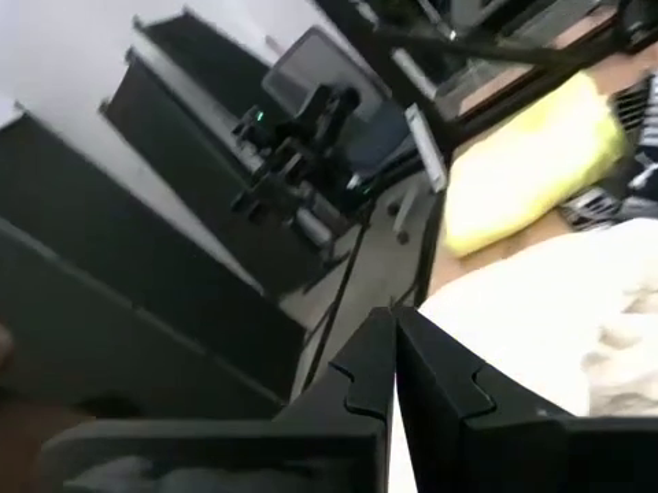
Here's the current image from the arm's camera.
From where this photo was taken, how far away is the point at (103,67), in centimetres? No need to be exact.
258 centimetres
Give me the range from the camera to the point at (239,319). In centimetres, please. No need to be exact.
235 centimetres
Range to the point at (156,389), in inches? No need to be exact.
73 inches
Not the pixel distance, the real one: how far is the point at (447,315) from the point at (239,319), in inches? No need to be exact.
83 inches
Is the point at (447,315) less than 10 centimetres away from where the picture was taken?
no
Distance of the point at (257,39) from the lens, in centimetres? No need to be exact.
334 centimetres
